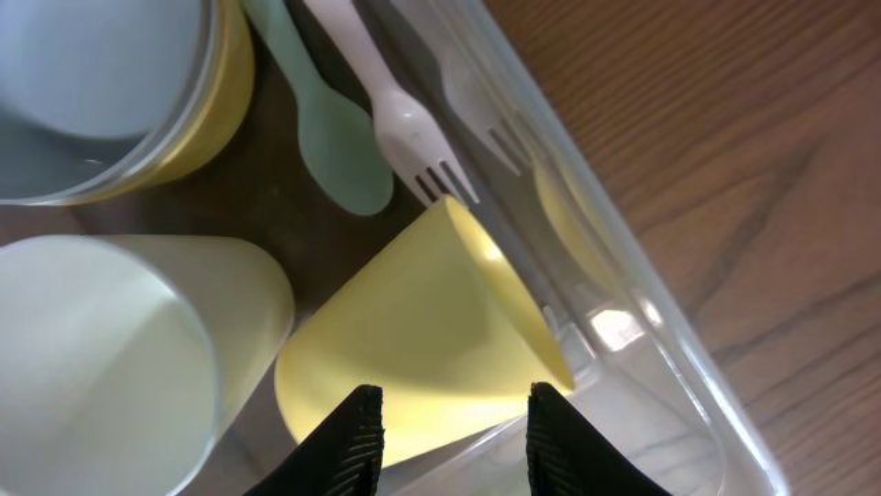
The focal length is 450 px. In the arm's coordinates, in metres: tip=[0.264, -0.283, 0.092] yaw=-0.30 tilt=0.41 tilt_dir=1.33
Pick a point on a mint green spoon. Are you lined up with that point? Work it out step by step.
Mint green spoon: pixel (347, 166)
Going straight down, the gripper lands at: (448, 314)
Gap right in the image ≈ -0.042 m
Gap up in the image ≈ 0.064 m
Image right, in the arm's axes = (cos(yaw), sin(yaw)) = (cos(-0.30), sin(-0.30)) = (0.955, -0.296)
Image up, in the arm's axes = (-sin(yaw), cos(yaw)) = (0.296, 0.955)
Move = gap right · image right + gap up · image up = -0.042 · (0.955, -0.296) + 0.064 · (0.296, 0.955) = (-0.021, 0.074) m
Target = tip + move = (0.264, -0.283) + (-0.021, 0.074) = (0.243, -0.209) m
Distance to move = √((-0.021)² + 0.074²) = 0.077 m
Lined up (within 0.02 m)? 0.077 ≥ 0.02, so no
